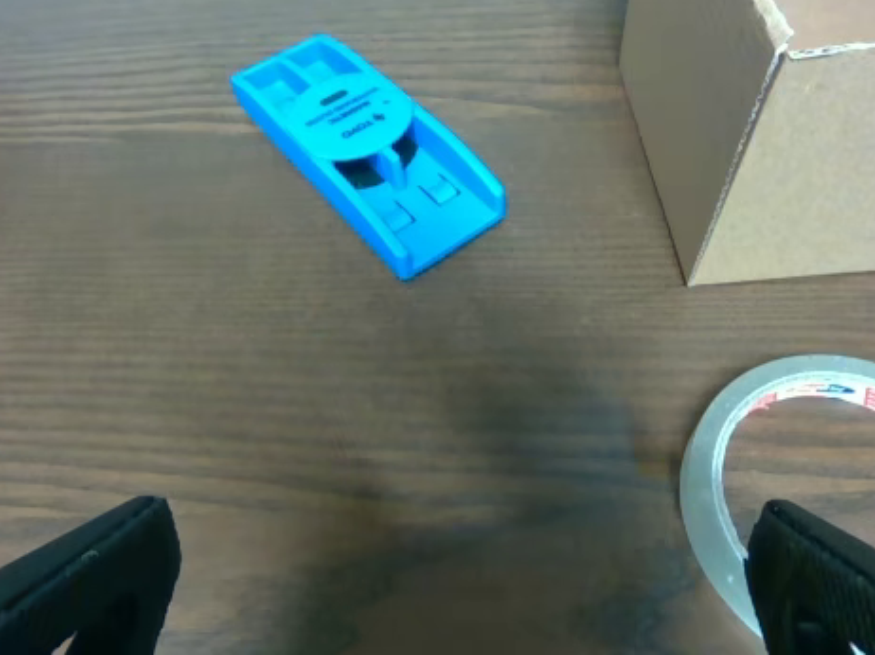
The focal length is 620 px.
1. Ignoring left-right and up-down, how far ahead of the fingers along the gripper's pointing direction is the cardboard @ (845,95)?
9.5 cm from the fingertips.
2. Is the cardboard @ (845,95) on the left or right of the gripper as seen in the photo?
The cardboard @ (845,95)? right.
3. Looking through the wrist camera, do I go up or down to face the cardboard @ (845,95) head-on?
Go up.
